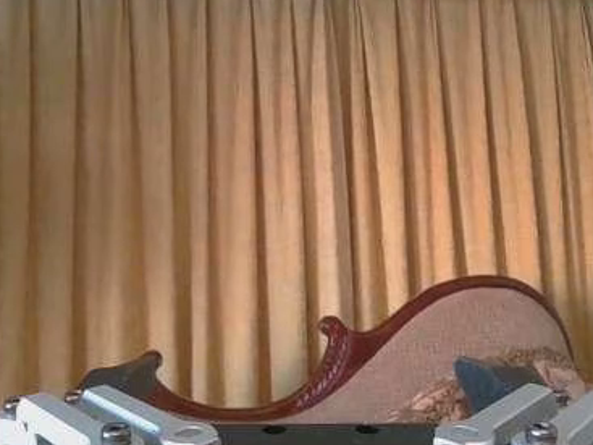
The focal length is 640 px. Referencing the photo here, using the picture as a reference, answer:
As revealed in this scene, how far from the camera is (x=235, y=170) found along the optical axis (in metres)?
2.535

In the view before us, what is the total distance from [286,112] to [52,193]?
969mm

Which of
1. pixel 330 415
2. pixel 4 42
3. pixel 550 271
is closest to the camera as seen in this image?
pixel 330 415

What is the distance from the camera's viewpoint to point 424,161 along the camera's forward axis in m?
2.714

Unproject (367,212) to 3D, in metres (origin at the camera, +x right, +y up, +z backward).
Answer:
(0.292, 0.041, -2.648)

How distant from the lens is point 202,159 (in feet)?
8.246

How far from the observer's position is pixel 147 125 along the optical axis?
8.147 feet

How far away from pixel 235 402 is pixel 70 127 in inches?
48.46

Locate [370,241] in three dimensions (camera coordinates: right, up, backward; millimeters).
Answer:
(304, -79, -2640)

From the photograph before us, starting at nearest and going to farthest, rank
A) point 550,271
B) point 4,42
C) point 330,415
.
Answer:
point 330,415 → point 4,42 → point 550,271

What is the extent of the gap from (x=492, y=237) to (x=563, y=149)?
0.531 metres

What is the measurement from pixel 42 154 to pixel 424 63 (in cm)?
161.7

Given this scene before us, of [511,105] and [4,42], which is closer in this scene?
[4,42]

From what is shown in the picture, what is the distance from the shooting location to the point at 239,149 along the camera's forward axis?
254.7cm

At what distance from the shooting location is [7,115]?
2.382 m

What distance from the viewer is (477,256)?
271.8cm

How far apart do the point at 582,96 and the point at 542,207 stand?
54.9 centimetres

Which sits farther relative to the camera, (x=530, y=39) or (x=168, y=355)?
(x=530, y=39)

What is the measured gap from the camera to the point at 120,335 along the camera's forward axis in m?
2.391

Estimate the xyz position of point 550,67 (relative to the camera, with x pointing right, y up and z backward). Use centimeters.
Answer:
(112.6, 69.1, -286.0)

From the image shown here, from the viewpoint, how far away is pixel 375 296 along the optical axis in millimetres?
2623

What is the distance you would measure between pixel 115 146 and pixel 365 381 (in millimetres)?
1298
